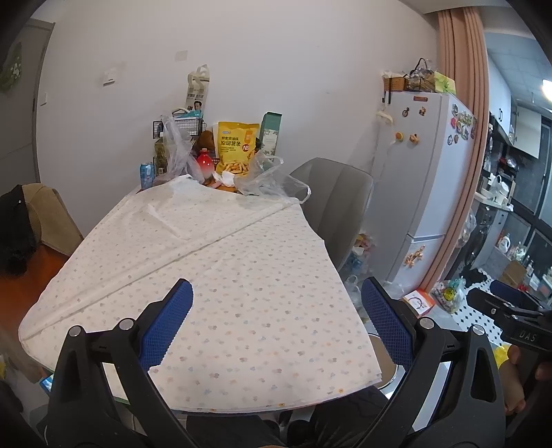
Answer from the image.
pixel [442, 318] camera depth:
45.2in
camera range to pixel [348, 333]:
12.6in
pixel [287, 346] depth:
11.5in
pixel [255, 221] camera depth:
25.4in
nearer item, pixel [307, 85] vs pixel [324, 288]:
pixel [324, 288]
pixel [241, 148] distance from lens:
37.4in
